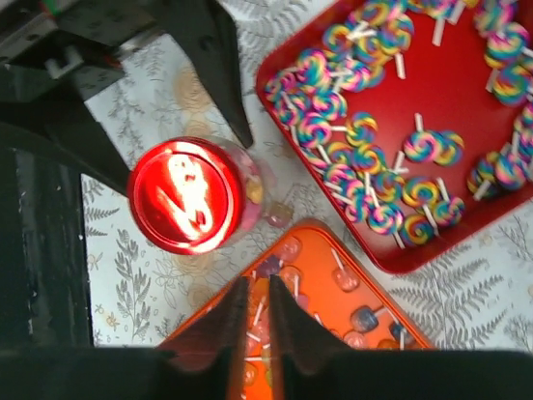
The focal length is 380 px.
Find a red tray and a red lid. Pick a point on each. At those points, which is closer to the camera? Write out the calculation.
Red tray: at (442, 89), depth ≈ 29.4 cm
Red lid: at (185, 185), depth ≈ 19.9 cm
Comparison: 19.9 < 29.4
Closer: red lid
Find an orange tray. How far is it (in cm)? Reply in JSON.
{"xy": [331, 304], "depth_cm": 33.5}
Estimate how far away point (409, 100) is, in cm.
29.9
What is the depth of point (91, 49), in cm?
21.5
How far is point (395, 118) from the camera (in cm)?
30.3
